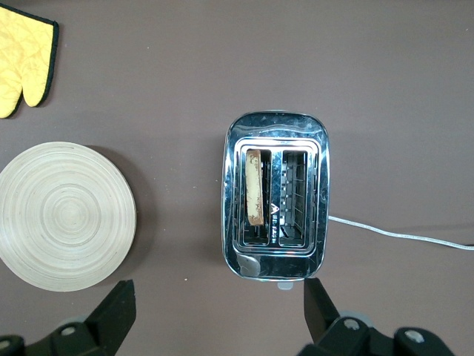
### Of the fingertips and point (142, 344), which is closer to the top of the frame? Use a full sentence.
The fingertips are nearer the top of the frame than point (142, 344).

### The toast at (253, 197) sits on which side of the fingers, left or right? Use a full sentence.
From the hand's current position, the toast at (253, 197) is to the right.

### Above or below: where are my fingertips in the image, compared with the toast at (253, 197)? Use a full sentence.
The fingertips appear below the toast at (253, 197) in the image.

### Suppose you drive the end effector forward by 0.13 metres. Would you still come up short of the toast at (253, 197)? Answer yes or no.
yes

